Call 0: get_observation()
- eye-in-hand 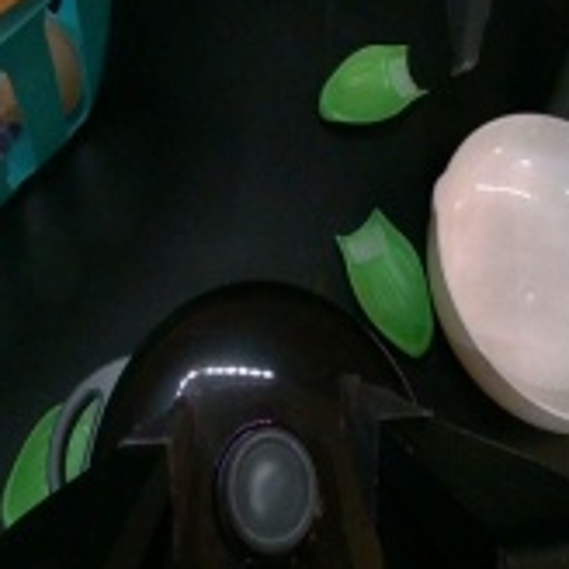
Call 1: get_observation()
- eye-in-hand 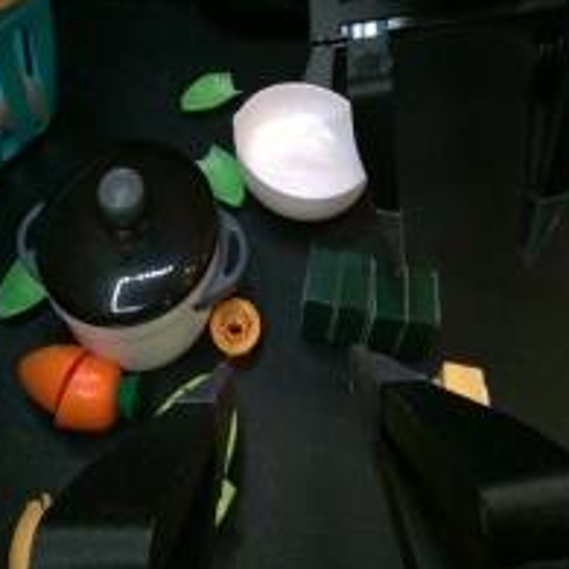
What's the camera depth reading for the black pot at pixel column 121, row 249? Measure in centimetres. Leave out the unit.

26.7

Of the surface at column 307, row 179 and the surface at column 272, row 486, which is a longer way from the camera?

surface at column 307, row 179

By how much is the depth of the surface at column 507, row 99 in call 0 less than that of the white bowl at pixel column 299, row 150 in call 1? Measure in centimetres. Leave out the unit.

10.0

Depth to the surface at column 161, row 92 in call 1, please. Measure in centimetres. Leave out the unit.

44.2

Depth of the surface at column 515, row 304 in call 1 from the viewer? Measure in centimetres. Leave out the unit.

35.4

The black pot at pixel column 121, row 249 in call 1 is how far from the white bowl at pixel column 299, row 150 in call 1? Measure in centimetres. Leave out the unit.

19.2

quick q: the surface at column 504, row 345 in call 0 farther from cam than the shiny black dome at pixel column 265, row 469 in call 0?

yes

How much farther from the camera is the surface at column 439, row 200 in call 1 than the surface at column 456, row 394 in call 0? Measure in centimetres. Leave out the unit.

14.3

